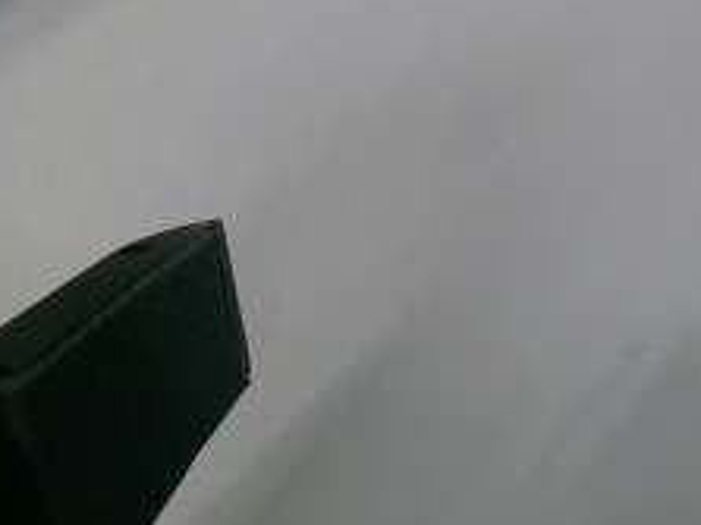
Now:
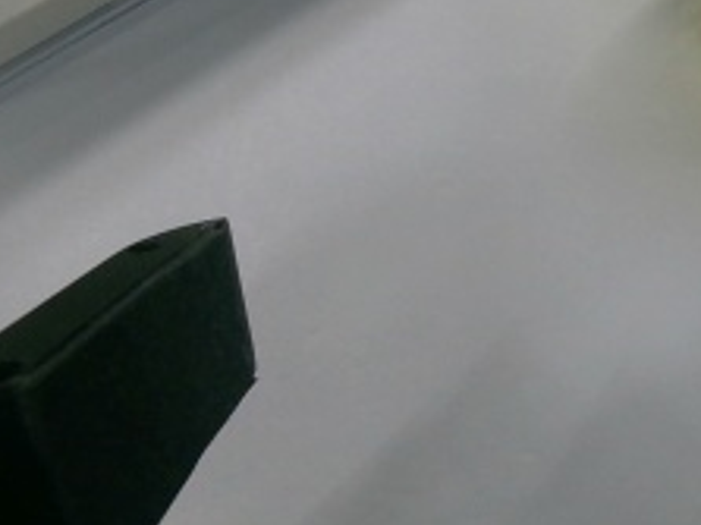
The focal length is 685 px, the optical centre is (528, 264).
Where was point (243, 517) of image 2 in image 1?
hidden
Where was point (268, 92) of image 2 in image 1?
[106, 4]
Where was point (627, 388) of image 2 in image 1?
[478, 327]
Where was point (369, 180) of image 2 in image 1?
[213, 103]
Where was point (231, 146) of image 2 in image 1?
[60, 65]
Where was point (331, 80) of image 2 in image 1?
out of view
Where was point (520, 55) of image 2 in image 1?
out of view
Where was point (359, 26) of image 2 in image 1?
out of view
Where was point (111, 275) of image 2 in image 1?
on the gripper
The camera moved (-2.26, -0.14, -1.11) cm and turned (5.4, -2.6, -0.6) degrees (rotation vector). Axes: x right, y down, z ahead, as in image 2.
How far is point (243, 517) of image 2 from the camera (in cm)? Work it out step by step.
Match in image 1: hidden, so can't triangulate
Depth by eye ≈ 12.5 cm
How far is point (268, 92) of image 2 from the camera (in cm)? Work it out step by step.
Match in image 1: (106, 4)
Lens distortion: small
With the camera's turn undone = (106, 4) rotated by (-5.4, 2.6, 0.6) degrees = (162, 77)
Shift in x = 162 - 268 = -106 px
Pixels from centre = 162 - 528 = -366 px
Depth = (focal length * move right - pixels from centre * move ahead) / shift = (685 * (-2.26) - (-366) * (-1.11)) / (-106) = (-1548.1 - 406.26) / (-106) = -1954.36 / (-106) = 18.4 cm
